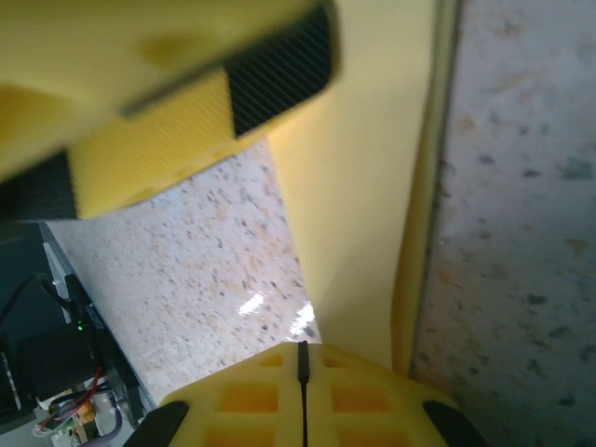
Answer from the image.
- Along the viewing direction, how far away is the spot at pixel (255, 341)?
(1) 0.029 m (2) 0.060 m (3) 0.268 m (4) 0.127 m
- 4
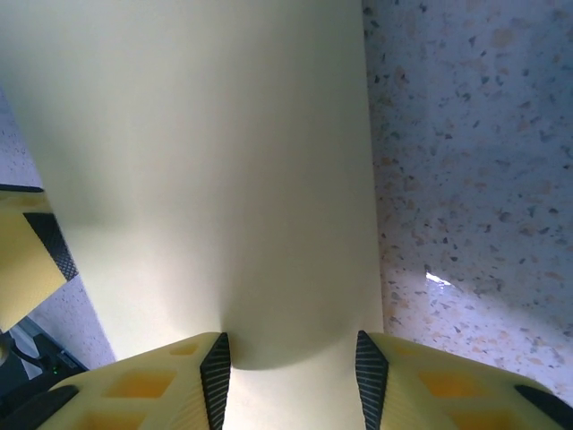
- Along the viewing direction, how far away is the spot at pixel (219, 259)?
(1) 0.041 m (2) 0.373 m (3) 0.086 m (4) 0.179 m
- 3
